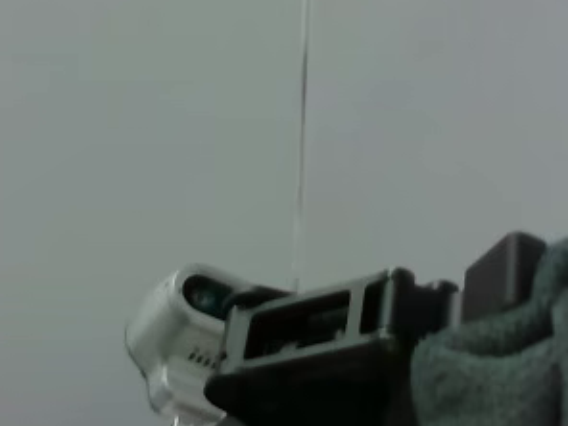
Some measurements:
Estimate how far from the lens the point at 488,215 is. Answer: 73.2 cm
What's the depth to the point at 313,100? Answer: 72.9 cm
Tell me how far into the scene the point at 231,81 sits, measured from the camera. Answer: 72.4 cm
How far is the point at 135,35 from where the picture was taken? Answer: 72.2 cm
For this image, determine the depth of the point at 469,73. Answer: 74.8 cm
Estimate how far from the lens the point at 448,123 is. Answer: 73.9 cm
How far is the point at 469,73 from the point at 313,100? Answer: 10.2 cm
